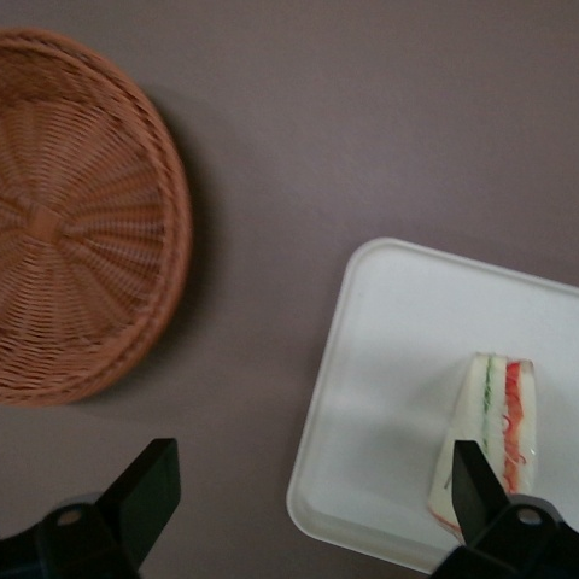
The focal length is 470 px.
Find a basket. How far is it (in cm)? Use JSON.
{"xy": [54, 234], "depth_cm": 40.5}
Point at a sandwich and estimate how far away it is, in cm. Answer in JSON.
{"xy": [493, 438], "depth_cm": 34.5}
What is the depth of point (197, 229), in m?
0.406
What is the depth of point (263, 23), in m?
0.389
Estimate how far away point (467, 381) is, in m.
0.380
